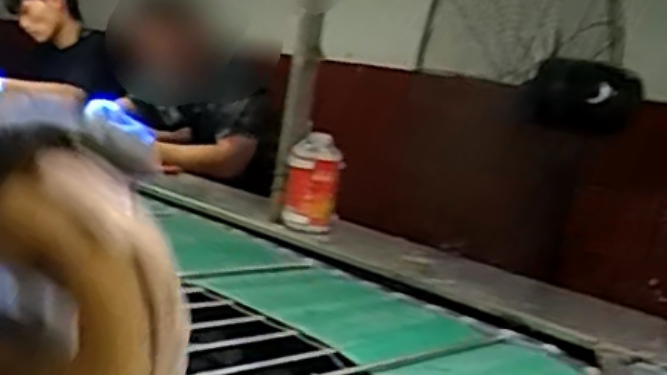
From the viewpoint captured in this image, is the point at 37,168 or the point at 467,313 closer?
the point at 37,168

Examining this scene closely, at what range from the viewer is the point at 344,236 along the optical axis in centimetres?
167.8

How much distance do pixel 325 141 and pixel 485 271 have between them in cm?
42.4

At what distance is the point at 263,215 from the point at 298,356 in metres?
0.729

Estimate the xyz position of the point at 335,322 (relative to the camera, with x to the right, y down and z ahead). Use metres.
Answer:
(0.003, 0.203, 1.281)

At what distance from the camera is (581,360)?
3.856 feet

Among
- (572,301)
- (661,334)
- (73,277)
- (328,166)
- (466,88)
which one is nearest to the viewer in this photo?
(73,277)

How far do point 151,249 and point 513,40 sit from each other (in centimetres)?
146.9

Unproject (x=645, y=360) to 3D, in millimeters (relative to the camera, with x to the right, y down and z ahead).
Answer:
(410, 228, 1129)

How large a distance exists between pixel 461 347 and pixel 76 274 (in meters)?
0.959

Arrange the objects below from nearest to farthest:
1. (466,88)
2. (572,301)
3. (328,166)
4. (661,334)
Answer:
(661,334) → (572,301) → (328,166) → (466,88)

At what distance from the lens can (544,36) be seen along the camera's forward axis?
1616mm

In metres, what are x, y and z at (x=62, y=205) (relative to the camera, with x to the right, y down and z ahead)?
(-0.098, 0.006, 0.304)

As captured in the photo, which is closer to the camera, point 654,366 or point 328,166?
point 654,366

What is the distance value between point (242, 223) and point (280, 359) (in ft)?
2.476

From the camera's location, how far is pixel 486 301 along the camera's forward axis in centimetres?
135.4

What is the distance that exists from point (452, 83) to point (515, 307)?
165.3cm

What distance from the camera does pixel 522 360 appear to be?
1.156 metres

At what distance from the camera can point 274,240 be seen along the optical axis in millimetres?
1733

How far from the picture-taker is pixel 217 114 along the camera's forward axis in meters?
2.651

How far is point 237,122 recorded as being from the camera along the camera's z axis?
261.4 centimetres

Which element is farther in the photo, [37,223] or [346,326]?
[346,326]

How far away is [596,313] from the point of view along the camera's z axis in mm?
1339
